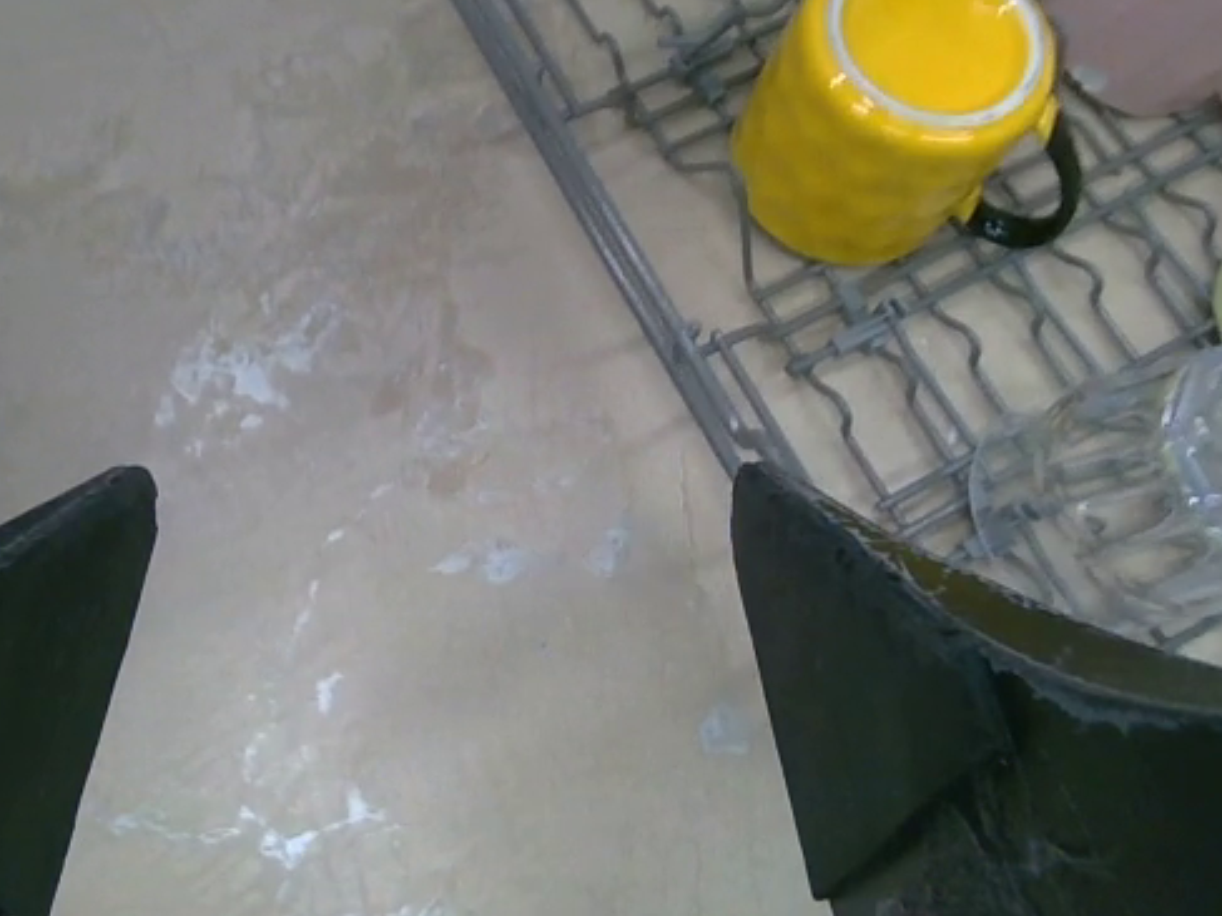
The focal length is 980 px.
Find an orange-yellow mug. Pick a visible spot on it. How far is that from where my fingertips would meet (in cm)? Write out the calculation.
Where the fingertips would meet: at (440, 489), depth ≈ 14.8 cm
Orange-yellow mug: at (909, 76), depth ≈ 30.2 cm
Forward = object depth − fingertip depth = 30.2 − 14.8 = 15.4 cm
Right of the fingertips ≈ 13.7 cm
Down from the fingertips ≈ -10.2 cm
Straight-line distance = √(forward² + right² + down²) = √(15.4² + 13.7² + (-10.2)²) = 23.0 cm
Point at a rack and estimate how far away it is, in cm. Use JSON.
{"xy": [864, 380], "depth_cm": 36.6}
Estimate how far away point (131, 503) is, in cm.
13.9
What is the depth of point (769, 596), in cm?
12.9
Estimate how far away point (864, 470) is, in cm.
35.2
